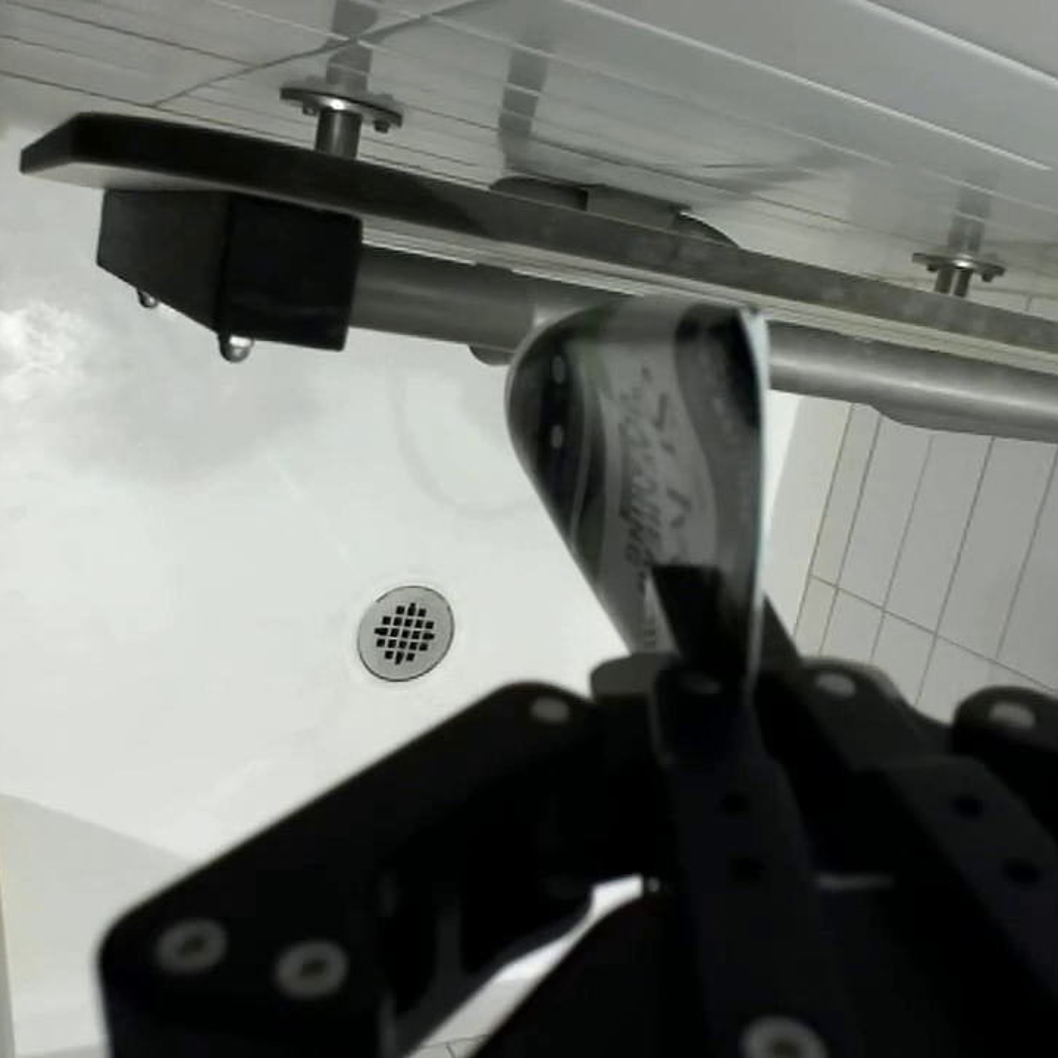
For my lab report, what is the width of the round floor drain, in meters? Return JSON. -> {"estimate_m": 0.11}
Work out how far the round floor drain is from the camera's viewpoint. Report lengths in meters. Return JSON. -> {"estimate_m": 1.25}
